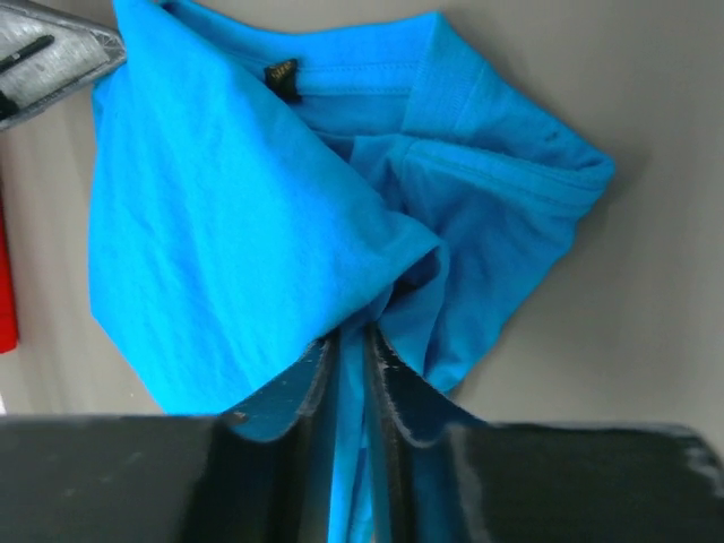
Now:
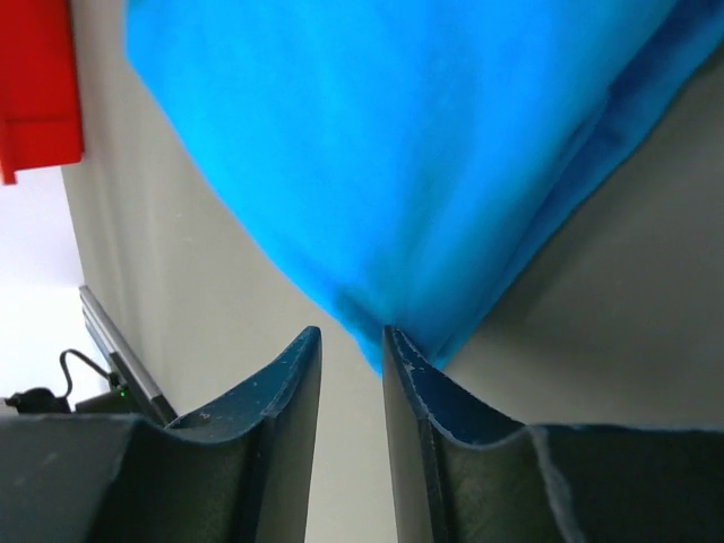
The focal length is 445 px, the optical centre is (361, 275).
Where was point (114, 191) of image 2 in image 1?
[59, 375]
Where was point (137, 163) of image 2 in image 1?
[85, 353]
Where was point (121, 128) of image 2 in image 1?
[66, 324]
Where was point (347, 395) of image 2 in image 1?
hidden
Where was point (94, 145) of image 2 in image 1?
[33, 335]
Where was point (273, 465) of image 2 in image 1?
on the gripper
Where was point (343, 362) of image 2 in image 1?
hidden
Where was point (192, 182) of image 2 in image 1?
hidden
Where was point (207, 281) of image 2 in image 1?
hidden
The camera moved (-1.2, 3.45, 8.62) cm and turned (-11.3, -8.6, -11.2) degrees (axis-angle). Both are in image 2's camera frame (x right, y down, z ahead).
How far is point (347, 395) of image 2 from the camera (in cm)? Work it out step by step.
Match in image 1: hidden, so can't triangulate
Depth ~ 20.2 cm
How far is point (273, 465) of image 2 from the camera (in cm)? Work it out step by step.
Match in image 1: it moves with the camera, so can't triangulate
Depth ~ 6.6 cm
